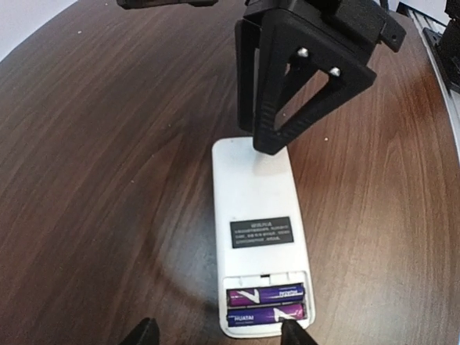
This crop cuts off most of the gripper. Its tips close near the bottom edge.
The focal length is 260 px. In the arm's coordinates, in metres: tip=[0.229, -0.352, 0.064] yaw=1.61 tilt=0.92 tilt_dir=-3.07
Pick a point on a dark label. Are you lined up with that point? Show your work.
Dark label: pixel (249, 234)
Going straight down, the gripper lands at: (222, 330)
Gap right in the image ≈ 0.015 m
Gap up in the image ≈ 0.055 m
Image right, in the arm's axes = (cos(yaw), sin(yaw)) = (cos(1.61), sin(1.61)) = (-0.039, 0.999)
Image up, in the arm's axes = (-sin(yaw), cos(yaw)) = (-0.999, -0.039)
Move = gap right × image right + gap up × image up = 0.015 × (-0.039, 0.999) + 0.055 × (-0.999, -0.039) = (-0.056, 0.013) m
New position = tip + move = (0.229, -0.352) + (-0.056, 0.013) = (0.173, -0.339) m
Distance to move = √((-0.056)² + 0.013²) = 0.057 m
Lined up (within 0.02 m)? 0.057 ≥ 0.02, so no
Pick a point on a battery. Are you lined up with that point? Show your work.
Battery: pixel (271, 314)
Going straight down, the gripper lands at: (222, 330)
Gap right in the image ≈ 0.027 m
Gap up in the image ≈ 0.009 m
Image right, in the arm's axes = (cos(yaw), sin(yaw)) = (cos(1.61), sin(1.61)) = (-0.039, 0.999)
Image up, in the arm's axes = (-sin(yaw), cos(yaw)) = (-0.999, -0.039)
Move = gap right × image right + gap up × image up = 0.027 × (-0.039, 0.999) + 0.009 × (-0.999, -0.039) = (-0.010, 0.027) m
New position = tip + move = (0.229, -0.352) + (-0.010, 0.027) = (0.219, -0.325) m
Distance to move = √((-0.010)² + 0.027²) = 0.029 m
Lined up (within 0.02 m)? 0.029 ≥ 0.02, so no
